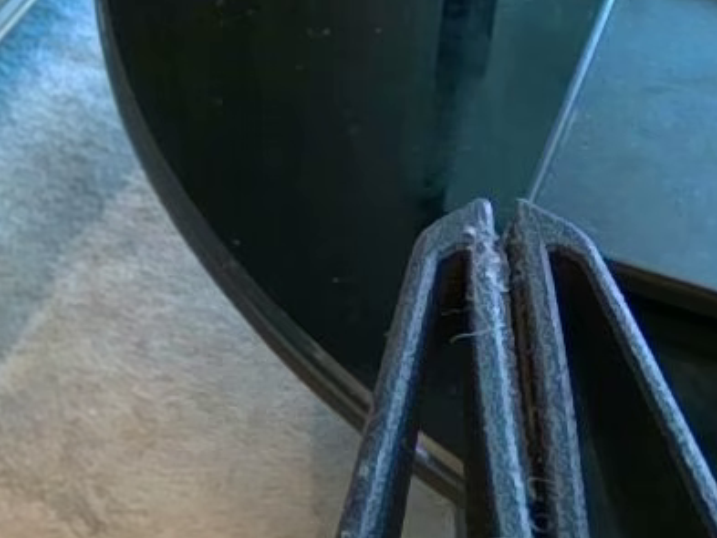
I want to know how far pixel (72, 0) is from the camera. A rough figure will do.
52 inches

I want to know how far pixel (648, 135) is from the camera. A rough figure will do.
22 inches

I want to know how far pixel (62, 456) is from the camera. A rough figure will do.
37 inches

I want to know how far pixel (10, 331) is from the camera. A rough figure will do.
40 inches

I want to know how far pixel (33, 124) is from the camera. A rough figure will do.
47 inches

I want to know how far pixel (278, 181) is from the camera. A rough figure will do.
20 inches

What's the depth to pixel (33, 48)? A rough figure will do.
50 inches

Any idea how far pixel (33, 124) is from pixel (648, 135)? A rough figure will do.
31 inches

